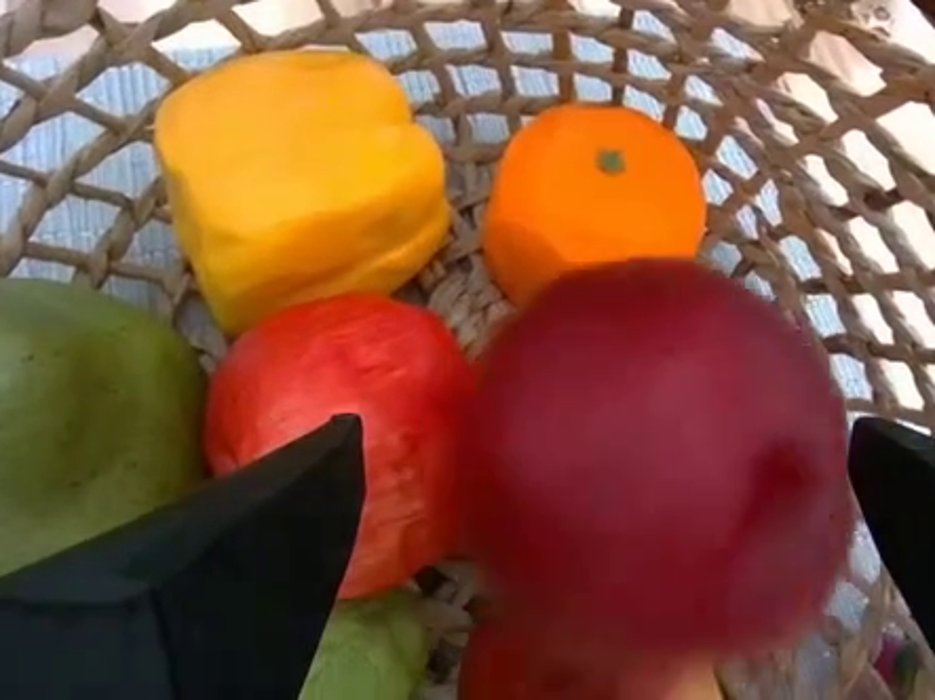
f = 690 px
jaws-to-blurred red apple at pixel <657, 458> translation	Right: 0.6 cm, then down: 0.2 cm, then back: 0.2 cm
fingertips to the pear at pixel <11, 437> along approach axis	1.5 cm
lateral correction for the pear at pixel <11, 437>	Left: 11.2 cm
